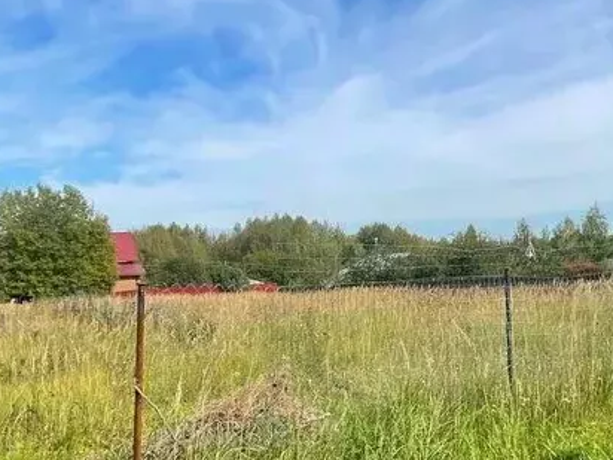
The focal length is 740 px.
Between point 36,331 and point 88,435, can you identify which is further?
point 36,331

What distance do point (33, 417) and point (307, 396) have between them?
6.77 feet

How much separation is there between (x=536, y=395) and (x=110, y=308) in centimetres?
919

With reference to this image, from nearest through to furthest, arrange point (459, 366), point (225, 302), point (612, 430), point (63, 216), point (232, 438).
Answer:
point (232, 438) → point (612, 430) → point (459, 366) → point (225, 302) → point (63, 216)

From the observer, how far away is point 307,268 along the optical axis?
86.3ft

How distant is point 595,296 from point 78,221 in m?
27.7

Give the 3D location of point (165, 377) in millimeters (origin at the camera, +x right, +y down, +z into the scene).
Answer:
(-1280, 1413, 7384)

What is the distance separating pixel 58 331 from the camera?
10385 millimetres

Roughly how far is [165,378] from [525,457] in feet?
12.1

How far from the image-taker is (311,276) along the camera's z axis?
910 inches

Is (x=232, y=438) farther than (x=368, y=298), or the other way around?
(x=368, y=298)

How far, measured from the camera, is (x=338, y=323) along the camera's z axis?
10.1m

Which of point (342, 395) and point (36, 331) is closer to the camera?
point (342, 395)

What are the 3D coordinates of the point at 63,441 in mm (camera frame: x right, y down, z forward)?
(-1657, 1492, 5571)

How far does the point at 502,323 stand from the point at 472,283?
277 centimetres

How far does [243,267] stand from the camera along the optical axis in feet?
105

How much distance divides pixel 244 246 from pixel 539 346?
148ft

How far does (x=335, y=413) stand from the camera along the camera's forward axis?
562 centimetres

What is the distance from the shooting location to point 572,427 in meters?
5.70

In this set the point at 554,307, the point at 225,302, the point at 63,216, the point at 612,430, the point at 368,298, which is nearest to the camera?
the point at 612,430

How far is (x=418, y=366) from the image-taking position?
653 centimetres

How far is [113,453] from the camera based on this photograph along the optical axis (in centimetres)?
462

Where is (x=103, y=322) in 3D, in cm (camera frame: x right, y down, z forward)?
(-296, 141, 1184)
